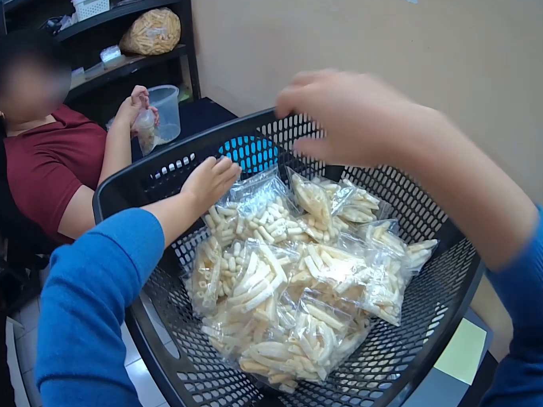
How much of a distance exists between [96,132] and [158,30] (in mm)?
694

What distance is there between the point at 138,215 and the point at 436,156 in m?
0.249

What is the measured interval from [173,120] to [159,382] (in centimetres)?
101.8

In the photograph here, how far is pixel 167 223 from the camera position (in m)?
0.243

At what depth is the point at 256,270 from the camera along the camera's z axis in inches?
15.18

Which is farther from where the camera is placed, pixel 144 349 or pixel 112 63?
pixel 112 63

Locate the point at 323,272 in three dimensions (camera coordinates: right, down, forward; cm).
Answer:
(8.0, 10.6, 36.3)

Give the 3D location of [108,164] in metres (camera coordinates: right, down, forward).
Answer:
(-0.334, -0.084, 0.419)

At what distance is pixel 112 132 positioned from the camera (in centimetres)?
42.7

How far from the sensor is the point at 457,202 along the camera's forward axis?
114mm

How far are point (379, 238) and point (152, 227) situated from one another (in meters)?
0.421

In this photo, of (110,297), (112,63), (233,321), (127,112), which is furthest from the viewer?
(112,63)

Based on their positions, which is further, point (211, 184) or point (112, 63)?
point (112, 63)

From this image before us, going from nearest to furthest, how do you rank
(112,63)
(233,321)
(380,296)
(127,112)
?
(380,296), (233,321), (127,112), (112,63)

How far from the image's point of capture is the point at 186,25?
3.148 feet

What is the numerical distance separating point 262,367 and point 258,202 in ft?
0.966

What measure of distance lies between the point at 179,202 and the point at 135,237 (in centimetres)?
9.6

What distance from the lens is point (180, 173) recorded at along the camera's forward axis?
375 mm

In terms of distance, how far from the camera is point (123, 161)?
0.446 metres

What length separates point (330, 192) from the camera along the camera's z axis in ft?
1.716

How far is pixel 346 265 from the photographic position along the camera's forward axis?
1.188 ft

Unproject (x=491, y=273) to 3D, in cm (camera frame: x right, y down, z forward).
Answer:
(15.3, 4.6, 11.2)
